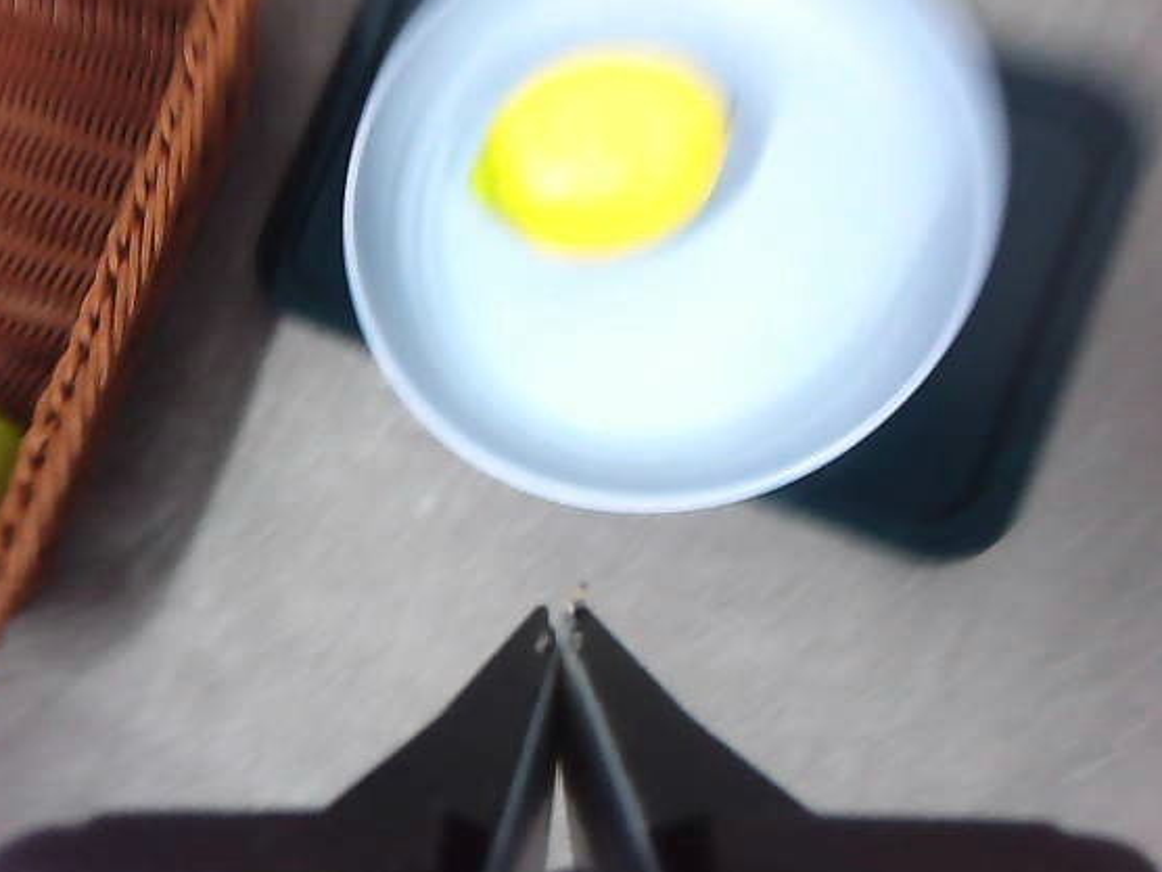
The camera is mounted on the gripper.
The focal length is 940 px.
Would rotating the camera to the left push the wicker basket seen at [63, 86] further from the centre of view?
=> No
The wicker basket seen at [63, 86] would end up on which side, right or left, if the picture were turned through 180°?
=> Right
